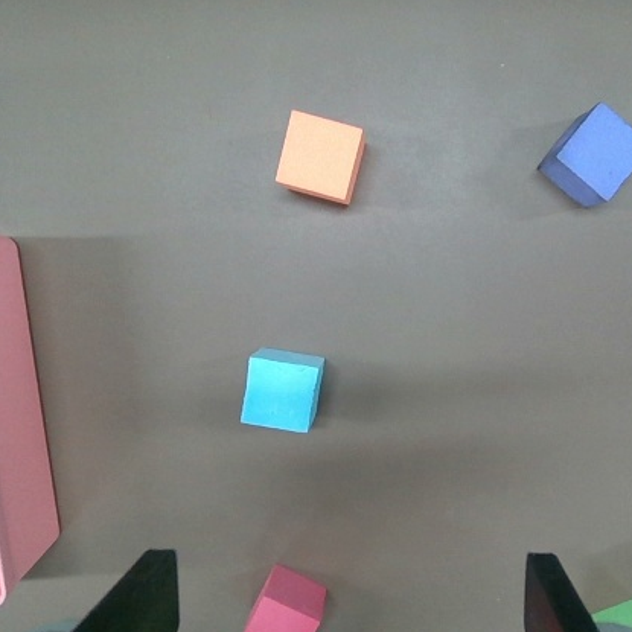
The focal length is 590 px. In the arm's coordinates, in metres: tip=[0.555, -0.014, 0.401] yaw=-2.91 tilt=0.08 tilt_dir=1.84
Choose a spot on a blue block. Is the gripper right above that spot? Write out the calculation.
Blue block: at (597, 153)
Where the gripper would land: (379, 338)
Offset right in the image ≈ 0.186 m
Offset up in the image ≈ 0.161 m
Image right, in the arm's axes = (cos(yaw), sin(yaw)) = (cos(-2.91), sin(-2.91)) = (-0.973, -0.230)
Image up, in the arm's axes = (-sin(yaw), cos(yaw)) = (0.230, -0.973)
Move = offset right × image right + offset up × image up = 0.186 × (-0.973, -0.230) + 0.161 × (0.230, -0.973) = (-0.144, -0.199) m
New position = tip + move = (0.555, -0.014) + (-0.144, -0.199) = (0.411, -0.213) m
Distance to move = √((-0.144)² + (-0.199)²) = 0.246 m
Lined up (within 0.02 m)? 0.246 ≥ 0.02, so no
